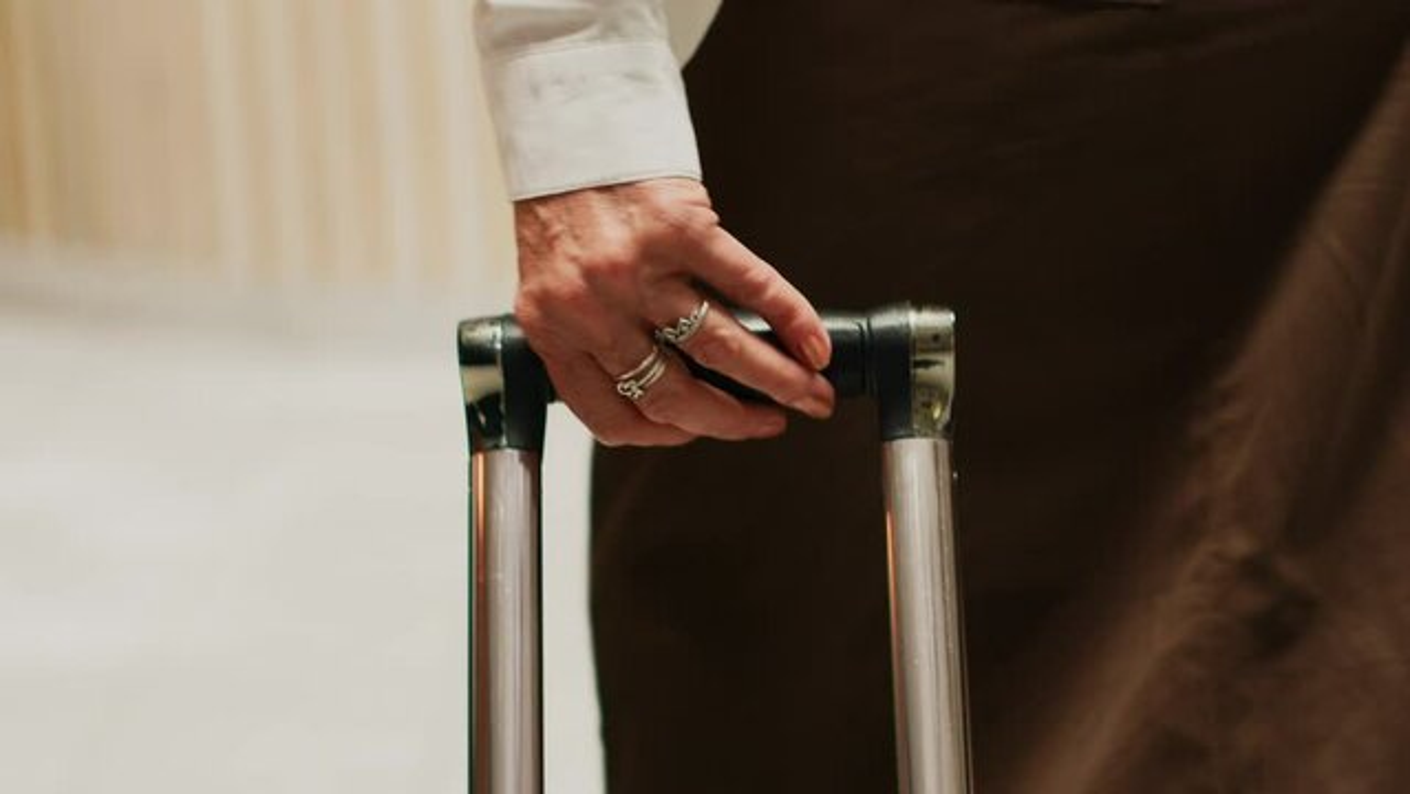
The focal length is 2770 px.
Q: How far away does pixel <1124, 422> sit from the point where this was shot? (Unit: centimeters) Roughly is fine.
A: Approximately 127 cm.
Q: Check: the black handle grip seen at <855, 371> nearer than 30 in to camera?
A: Nope.
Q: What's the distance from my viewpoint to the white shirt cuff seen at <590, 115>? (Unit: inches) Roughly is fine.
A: Approximately 46 in.
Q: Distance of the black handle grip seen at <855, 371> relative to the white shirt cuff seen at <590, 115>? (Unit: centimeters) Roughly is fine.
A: Approximately 16 cm.
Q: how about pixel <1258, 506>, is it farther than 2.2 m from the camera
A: Nope.
